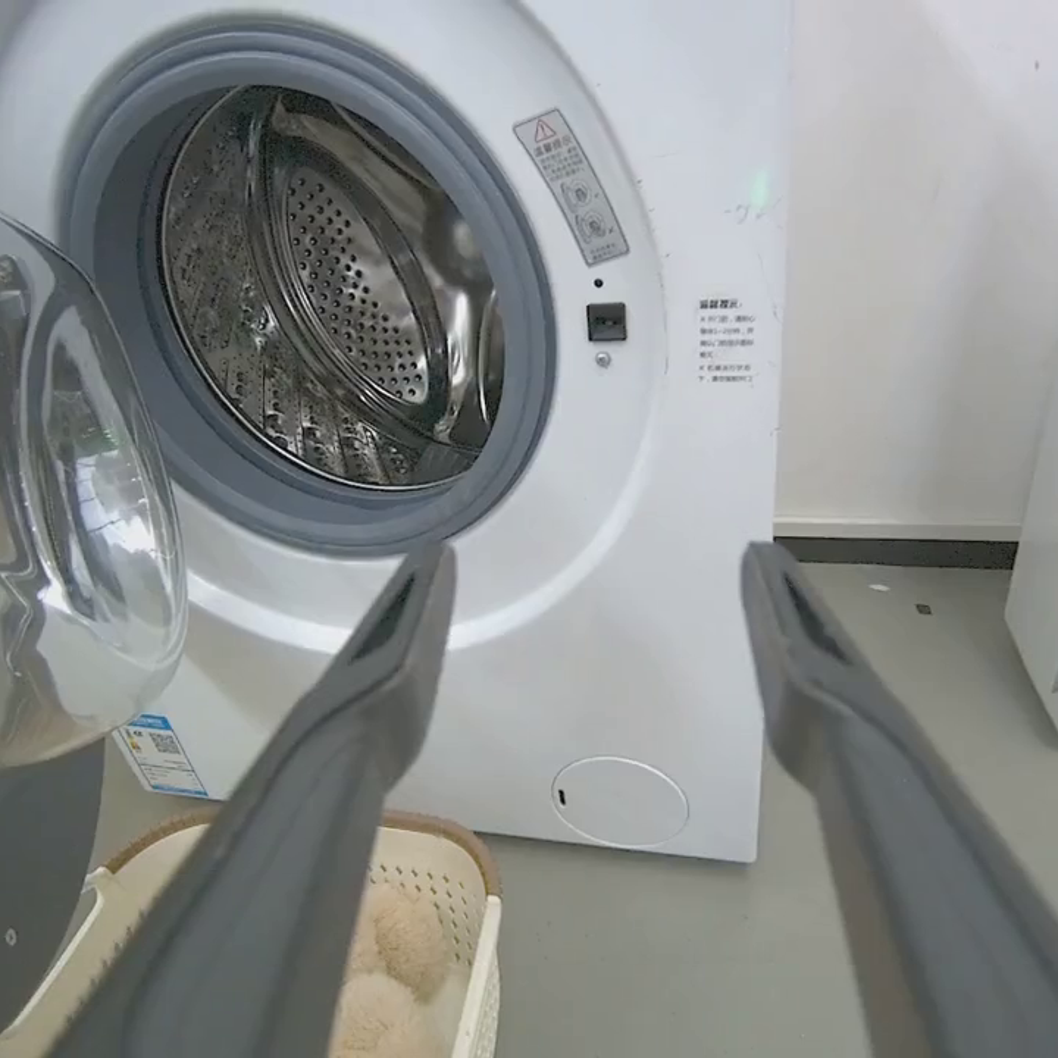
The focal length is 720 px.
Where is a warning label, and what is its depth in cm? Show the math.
Pixel: (545, 134)
Opposite edges: (536, 117), (613, 259)
Apparent size = sqrt((613 - 536)**2 + (259 - 117)**2) = 162 px
Physical size ~ 8.0 cm
Distance from the camera = focal length * physical size / apparent size = 720 * 8.0 / 162 = 35.6 cm
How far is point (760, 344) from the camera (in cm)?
38.5
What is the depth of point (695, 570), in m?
0.464
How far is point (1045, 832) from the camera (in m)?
0.628
